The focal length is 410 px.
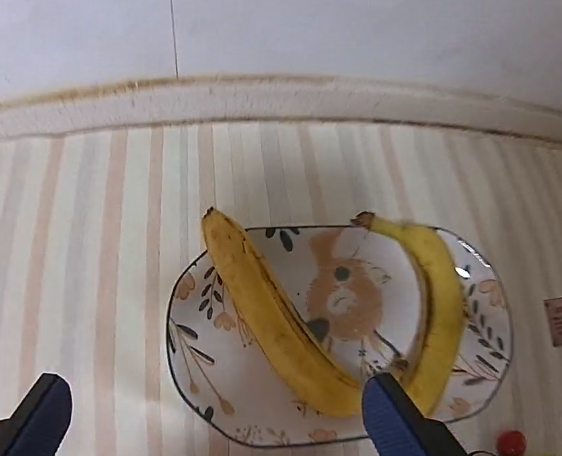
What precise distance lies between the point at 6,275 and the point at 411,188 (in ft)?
1.233

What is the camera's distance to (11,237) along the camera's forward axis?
30.0 cm

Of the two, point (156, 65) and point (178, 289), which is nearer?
point (178, 289)

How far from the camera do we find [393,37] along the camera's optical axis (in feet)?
1.105

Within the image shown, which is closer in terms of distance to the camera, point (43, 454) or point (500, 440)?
point (43, 454)

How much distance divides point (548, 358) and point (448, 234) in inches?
6.63

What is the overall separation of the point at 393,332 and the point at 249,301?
4.86 inches

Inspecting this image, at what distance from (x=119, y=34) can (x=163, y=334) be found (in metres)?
0.243

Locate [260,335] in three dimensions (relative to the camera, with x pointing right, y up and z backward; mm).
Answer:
(-12, -69, -260)

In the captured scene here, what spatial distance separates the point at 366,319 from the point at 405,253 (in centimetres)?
6.1

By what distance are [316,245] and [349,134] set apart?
14.3 centimetres

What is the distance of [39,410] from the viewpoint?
0.256ft

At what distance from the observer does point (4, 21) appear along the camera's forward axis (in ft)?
0.788

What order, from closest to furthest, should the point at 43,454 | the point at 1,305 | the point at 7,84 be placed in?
the point at 43,454, the point at 1,305, the point at 7,84

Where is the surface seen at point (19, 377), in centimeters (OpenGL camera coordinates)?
(-19.6, -11.2, -25.0)

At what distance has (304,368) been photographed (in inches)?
9.90

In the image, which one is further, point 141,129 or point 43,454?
point 141,129

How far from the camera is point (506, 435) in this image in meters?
0.277

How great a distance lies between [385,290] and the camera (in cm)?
32.3

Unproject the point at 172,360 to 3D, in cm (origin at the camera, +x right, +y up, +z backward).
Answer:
(-7.0, -8.7, -25.2)

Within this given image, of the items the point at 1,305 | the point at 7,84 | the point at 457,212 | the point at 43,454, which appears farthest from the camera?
the point at 457,212

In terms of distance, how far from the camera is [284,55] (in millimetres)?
344

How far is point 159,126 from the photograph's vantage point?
0.377 metres
